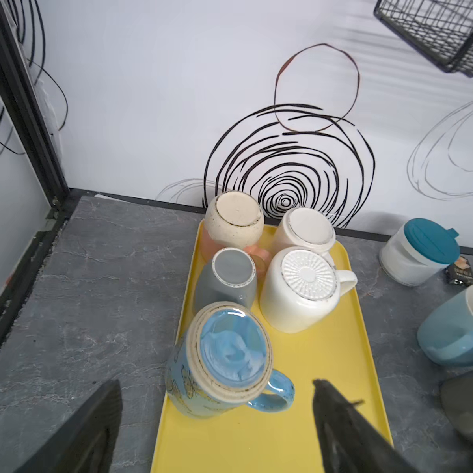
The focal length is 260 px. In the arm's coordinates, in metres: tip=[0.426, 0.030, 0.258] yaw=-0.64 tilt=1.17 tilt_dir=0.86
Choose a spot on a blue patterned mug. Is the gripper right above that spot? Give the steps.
Blue patterned mug: pixel (226, 360)
Where the gripper would land: (178, 449)
Gap right in the image ≈ 0.030 m
Gap up in the image ≈ 0.051 m
Image right, in the arm's axes = (cos(yaw), sin(yaw)) = (cos(-0.64), sin(-0.64)) = (0.802, -0.597)
Image up, in the arm's axes = (-sin(yaw), cos(yaw)) = (0.597, 0.802)
Move = gap right * image right + gap up * image up = 0.030 * (0.802, -0.597) + 0.051 * (0.597, 0.802) = (0.055, 0.023) m
New position = tip + move = (0.426, 0.030) + (0.055, 0.023) = (0.481, 0.053) m
Distance to move = sqrt(0.055^2 + 0.023^2) = 0.060 m
Lined up (within 0.02 m)? 0.060 >= 0.02, so no
